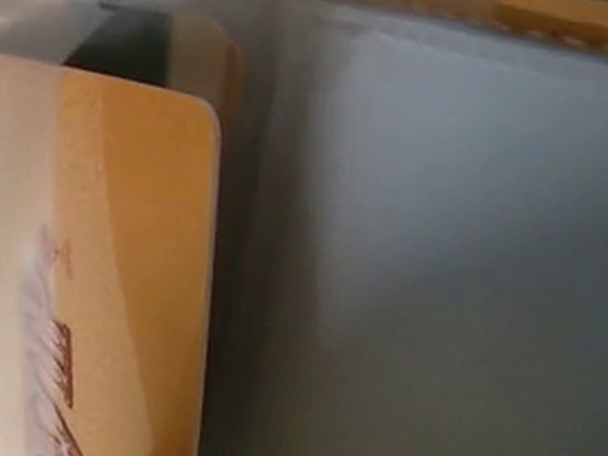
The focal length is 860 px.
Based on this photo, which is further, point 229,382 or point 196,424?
point 229,382

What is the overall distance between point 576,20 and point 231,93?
0.114 ft

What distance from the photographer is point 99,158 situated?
8.6 centimetres

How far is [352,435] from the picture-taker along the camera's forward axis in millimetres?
102

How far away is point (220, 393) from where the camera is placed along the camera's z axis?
0.107 m

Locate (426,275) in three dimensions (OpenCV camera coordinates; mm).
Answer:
(13, 5, 96)

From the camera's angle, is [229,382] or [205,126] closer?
[205,126]

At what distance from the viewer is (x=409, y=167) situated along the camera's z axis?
94 millimetres

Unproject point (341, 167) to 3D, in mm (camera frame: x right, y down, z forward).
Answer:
(4, -7, 95)

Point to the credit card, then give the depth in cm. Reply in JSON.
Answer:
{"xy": [97, 255], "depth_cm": 8.9}

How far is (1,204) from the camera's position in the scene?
97 mm

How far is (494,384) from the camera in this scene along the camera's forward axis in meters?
0.096

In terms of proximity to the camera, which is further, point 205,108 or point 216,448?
point 216,448

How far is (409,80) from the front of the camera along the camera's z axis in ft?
0.302

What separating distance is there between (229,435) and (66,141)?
0.043 m

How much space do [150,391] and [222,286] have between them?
0.019 meters

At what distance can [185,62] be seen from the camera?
93 mm
